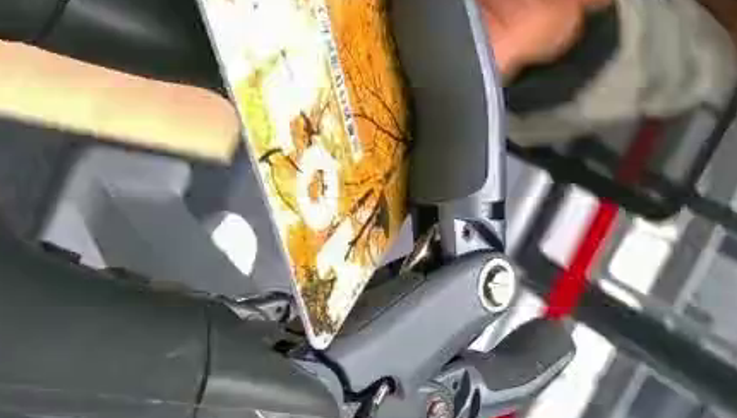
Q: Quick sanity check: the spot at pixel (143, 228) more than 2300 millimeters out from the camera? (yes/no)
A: no
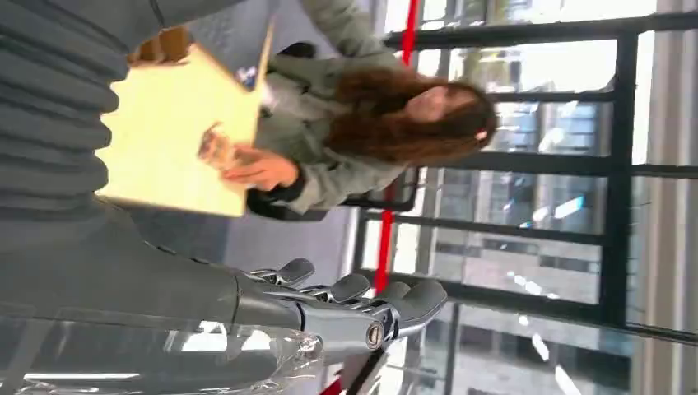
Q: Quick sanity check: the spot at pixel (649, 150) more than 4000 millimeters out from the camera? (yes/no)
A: no
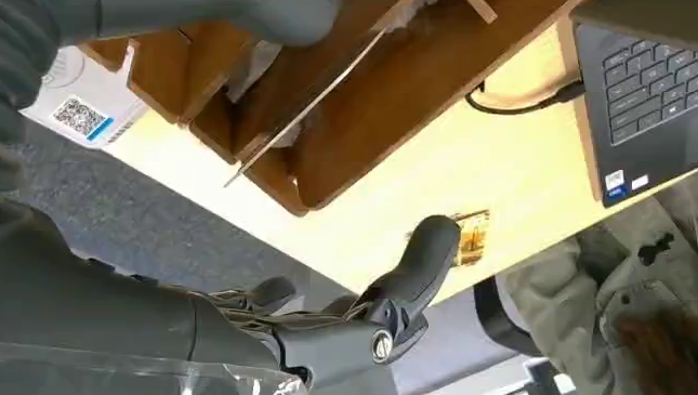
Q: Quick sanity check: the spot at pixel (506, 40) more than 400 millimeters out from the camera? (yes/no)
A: no
